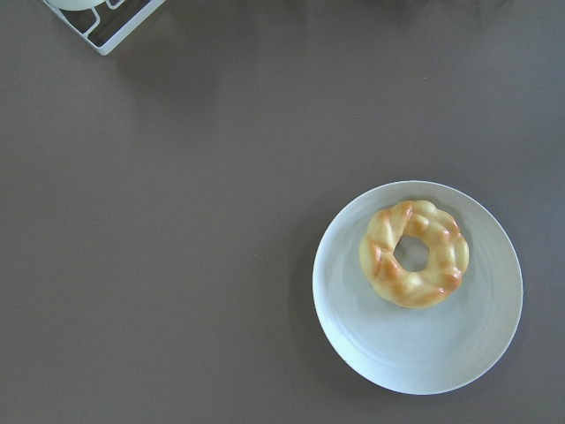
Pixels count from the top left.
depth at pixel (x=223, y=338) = 0.393 m.
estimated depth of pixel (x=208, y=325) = 0.394 m.
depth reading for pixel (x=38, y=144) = 0.421 m.
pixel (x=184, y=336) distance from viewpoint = 0.392 m.
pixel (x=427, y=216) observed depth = 0.392 m.
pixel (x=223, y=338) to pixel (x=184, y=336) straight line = 0.038 m.
